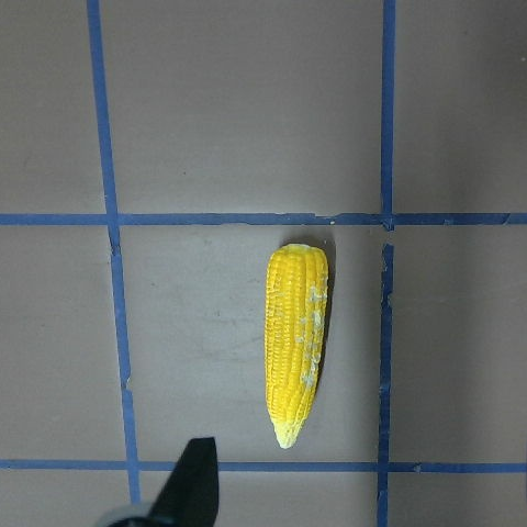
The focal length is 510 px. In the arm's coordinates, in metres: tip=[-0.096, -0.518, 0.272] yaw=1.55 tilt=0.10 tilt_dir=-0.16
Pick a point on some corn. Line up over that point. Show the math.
Corn: pixel (298, 268)
Going straight down, the gripper lands at: (347, 262)
Error right in the image ≈ -0.040 m
Error up in the image ≈ 0.004 m
Image right, in the arm's axes = (cos(yaw), sin(yaw)) = (cos(1.55), sin(1.55)) = (0.021, 1.000)
Image up, in the arm's axes = (-sin(yaw), cos(yaw)) = (-1.000, 0.021)
Move = error right × image right + error up × image up = -0.040 × (0.021, 1.000) + 0.004 × (-1.000, 0.021) = (-0.005, -0.040) m
Target = tip + move = (-0.096, -0.518) + (-0.005, -0.040) = (-0.101, -0.558) m
Distance to move = √((-0.005)² + (-0.040)²) = 0.040 m
Lined up before the move (within 0.02 m)? 0.040 ≥ 0.02, so no
